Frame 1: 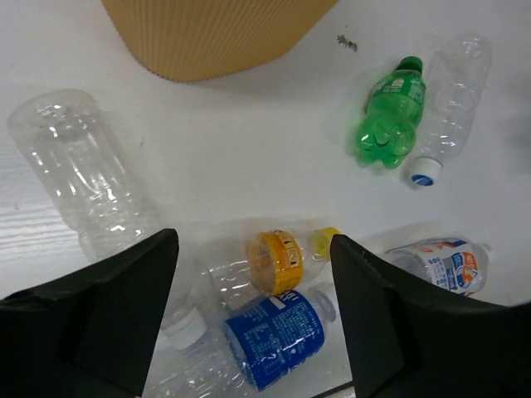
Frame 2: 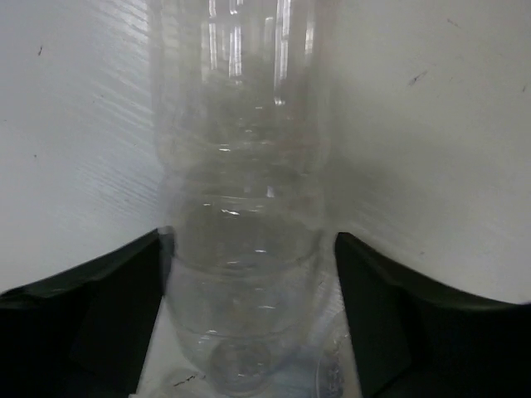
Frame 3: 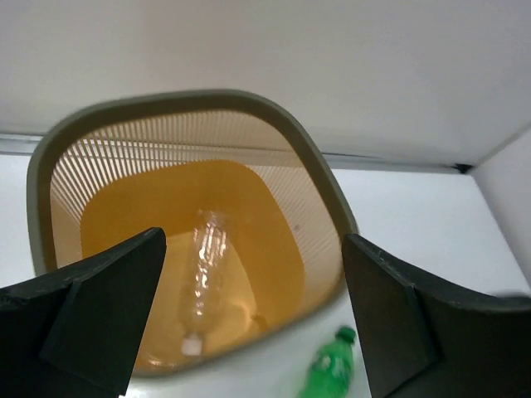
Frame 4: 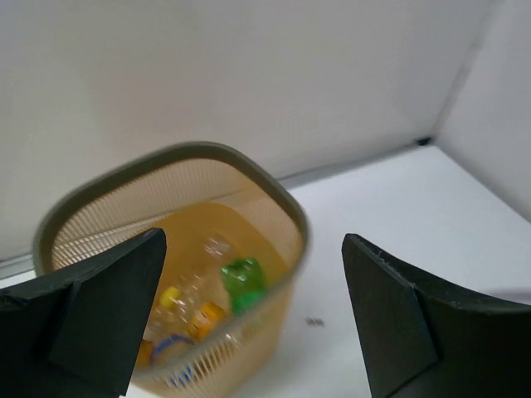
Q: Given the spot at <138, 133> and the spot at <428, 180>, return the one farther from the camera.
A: spot at <428, 180>
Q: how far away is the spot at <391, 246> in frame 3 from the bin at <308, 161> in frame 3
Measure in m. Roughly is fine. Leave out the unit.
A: 0.42
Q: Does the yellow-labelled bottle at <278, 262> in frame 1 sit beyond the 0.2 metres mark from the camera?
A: yes
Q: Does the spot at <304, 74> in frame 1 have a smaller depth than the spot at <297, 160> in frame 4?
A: yes
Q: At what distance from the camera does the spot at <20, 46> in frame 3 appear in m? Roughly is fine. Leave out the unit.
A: 0.46
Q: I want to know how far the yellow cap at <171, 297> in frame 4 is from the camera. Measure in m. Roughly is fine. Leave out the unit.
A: 0.53
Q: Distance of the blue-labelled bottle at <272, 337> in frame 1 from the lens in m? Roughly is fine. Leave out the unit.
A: 0.26
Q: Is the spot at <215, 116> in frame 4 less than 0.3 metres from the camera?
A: no
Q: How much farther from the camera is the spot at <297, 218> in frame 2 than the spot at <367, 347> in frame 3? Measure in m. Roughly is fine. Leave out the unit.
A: 0.04
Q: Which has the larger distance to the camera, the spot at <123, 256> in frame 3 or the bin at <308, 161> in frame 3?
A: bin at <308, 161> in frame 3
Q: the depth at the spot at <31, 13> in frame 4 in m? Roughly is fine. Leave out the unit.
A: 0.41
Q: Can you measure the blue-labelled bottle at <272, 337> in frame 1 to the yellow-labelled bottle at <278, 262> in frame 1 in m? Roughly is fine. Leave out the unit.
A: 0.06
